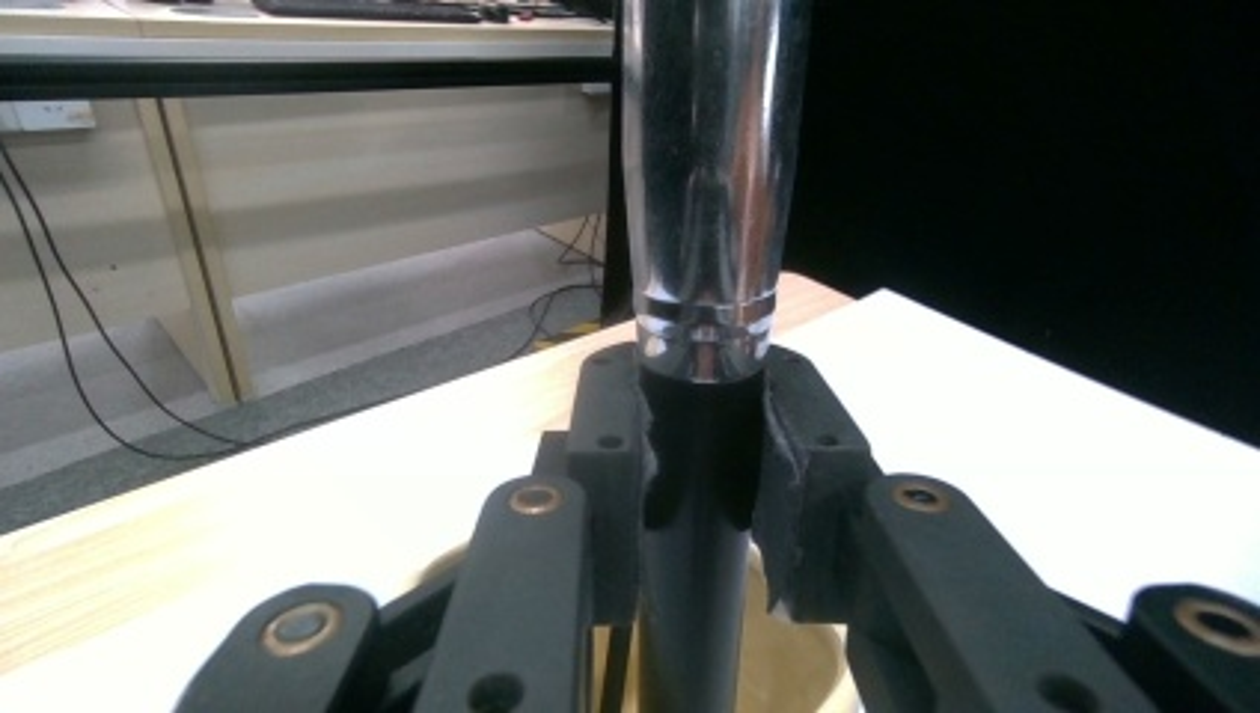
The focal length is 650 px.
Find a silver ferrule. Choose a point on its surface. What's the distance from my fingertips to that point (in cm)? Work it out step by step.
Where the fingertips would meet: pixel (685, 399), depth ≈ 11.4 cm
Silver ferrule: pixel (711, 51), depth ≈ 6.9 cm
Ahead = object depth − fingertip depth = 6.9 − 11.4 = -4.5 cm
Right of the fingertips ≈ -0.1 cm
Down from the fingertips ≈ -4.0 cm
Total distance = √(ahead² + right² + down²) = √((-4.5)² + (-0.1)² + (-4.0)²) = 6.0 cm
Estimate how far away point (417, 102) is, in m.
1.33
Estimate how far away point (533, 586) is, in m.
0.06
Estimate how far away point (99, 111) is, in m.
0.98
